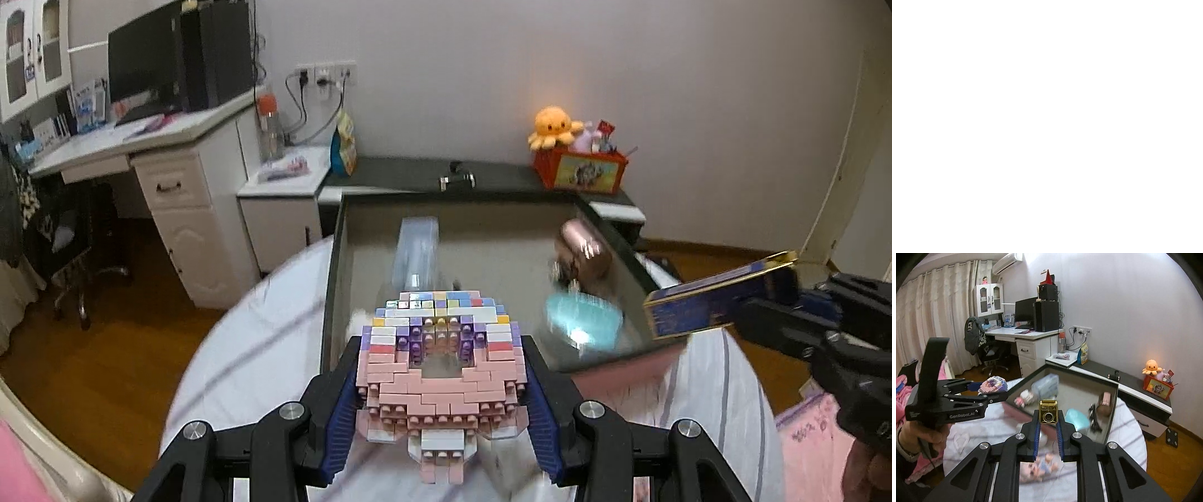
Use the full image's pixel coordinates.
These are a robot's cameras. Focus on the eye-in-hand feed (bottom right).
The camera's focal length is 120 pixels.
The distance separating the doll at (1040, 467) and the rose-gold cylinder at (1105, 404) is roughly 22 cm.
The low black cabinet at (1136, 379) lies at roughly 100 cm from the camera.
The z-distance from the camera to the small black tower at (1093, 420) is 28 cm.
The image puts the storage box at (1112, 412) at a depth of 25 cm.
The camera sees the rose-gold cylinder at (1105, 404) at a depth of 28 cm.
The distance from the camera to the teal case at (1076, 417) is 26 cm.
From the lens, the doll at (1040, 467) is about 17 cm away.
